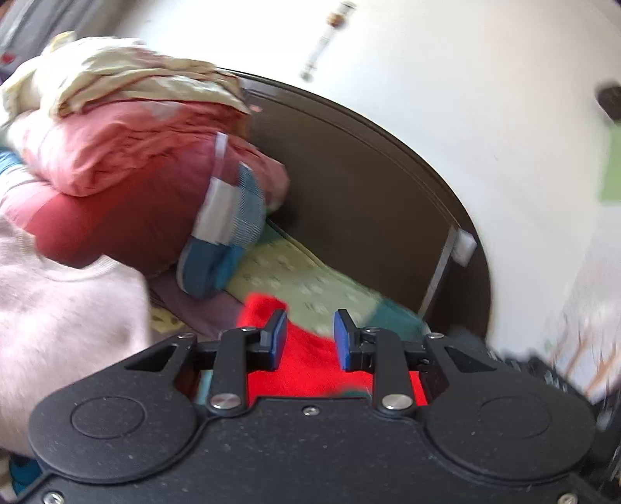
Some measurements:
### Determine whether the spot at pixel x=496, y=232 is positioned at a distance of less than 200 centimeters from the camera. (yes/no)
Yes.

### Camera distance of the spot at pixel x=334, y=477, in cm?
3.7 centimeters.

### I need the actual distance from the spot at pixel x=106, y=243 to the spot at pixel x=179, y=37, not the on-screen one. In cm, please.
112.5 centimeters.

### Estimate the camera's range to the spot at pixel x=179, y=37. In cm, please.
89.9 centimeters.

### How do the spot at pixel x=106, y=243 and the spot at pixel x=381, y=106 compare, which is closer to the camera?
The spot at pixel x=106, y=243.

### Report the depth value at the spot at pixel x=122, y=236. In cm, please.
32.8 centimeters.

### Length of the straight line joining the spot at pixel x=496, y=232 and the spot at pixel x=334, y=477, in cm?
94.3 centimeters.

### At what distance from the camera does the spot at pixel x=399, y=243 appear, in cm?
73.2 centimeters.

